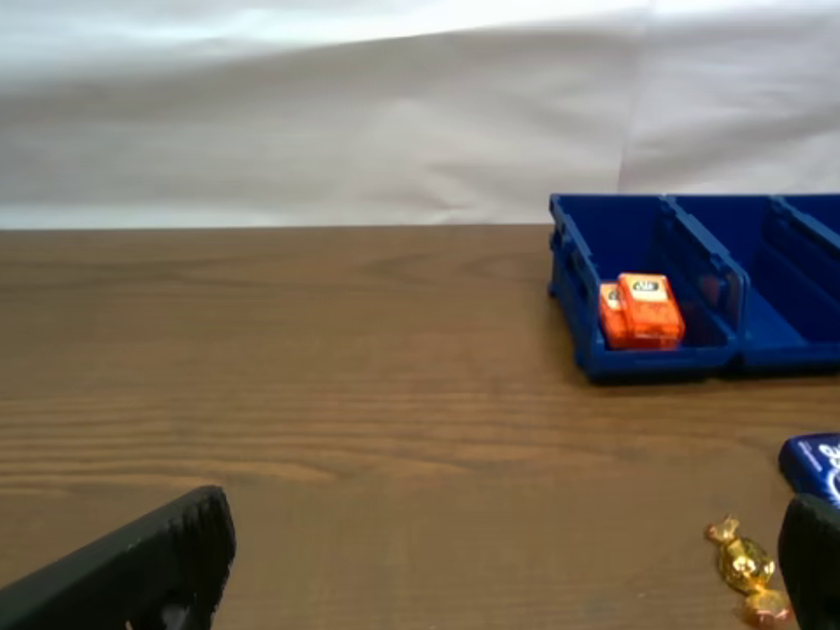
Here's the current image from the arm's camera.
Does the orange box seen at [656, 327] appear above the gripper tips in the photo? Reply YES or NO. YES.
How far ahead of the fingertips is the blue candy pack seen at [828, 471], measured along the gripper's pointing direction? Looks like 0.172 meters.
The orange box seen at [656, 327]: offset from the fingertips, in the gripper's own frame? Go 0.091 meters right, 0.102 meters down and 0.274 meters forward.
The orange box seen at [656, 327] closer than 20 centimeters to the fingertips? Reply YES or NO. NO
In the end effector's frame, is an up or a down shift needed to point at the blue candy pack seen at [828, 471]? It's down.
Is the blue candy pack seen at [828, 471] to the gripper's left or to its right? Right, I think.
